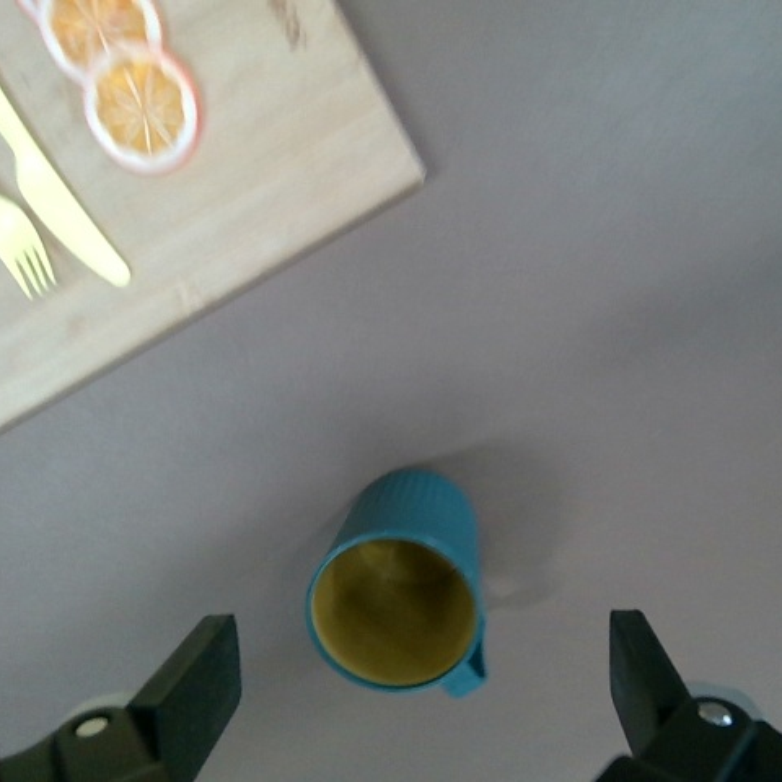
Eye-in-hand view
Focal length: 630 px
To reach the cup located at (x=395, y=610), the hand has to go left.
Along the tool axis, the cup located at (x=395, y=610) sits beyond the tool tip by 18.2 cm.
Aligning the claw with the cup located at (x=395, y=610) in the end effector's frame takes 2.8 cm to the left and 8.4 cm down.
